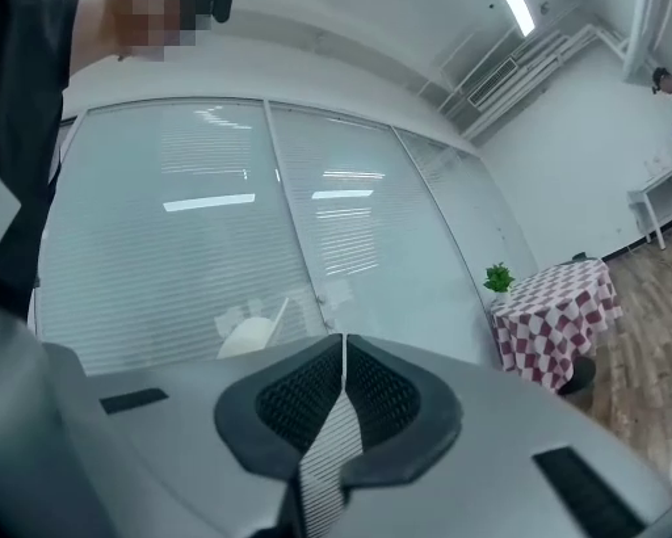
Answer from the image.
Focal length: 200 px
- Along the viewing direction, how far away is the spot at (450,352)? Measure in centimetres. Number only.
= 95.7
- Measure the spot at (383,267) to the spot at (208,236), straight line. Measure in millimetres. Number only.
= 761
